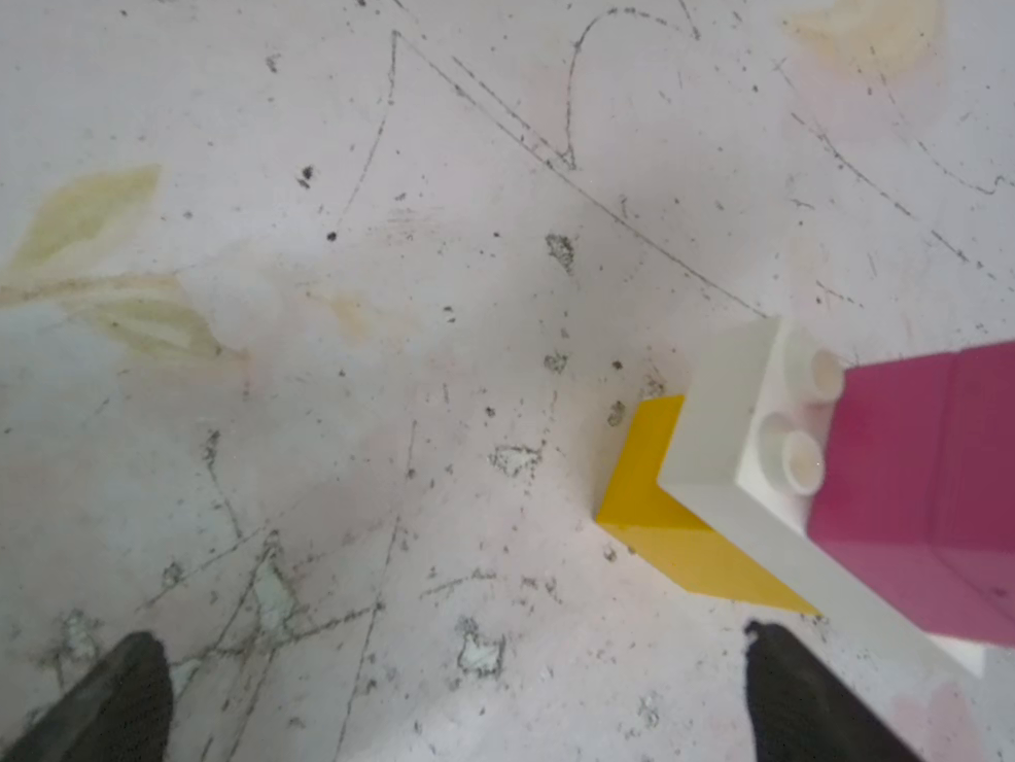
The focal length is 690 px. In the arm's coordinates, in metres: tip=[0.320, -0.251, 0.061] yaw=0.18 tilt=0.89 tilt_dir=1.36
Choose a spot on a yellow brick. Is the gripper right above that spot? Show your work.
Yellow brick: pixel (645, 519)
Spot straight below the gripper: (358, 631)
Error right in the image ≈ 0.056 m
Error up in the image ≈ 0.019 m
Image right, in the arm's axes = (cos(yaw), sin(yaw)) = (cos(0.18), sin(0.18)) = (0.984, 0.179)
Image up, in the arm's axes = (-sin(yaw), cos(yaw)) = (-0.179, 0.984)
Move = error right × image right + error up × image up = 0.056 × (0.984, 0.179) + 0.019 × (-0.179, 0.984) = (0.052, 0.029) m
Target = tip + move = (0.320, -0.251) + (0.052, 0.029) = (0.372, -0.222) m
Length of the move = √(0.052² + 0.029²) = 0.060 m
Lined up (within 0.02 m)? 0.060 ≥ 0.02, so no
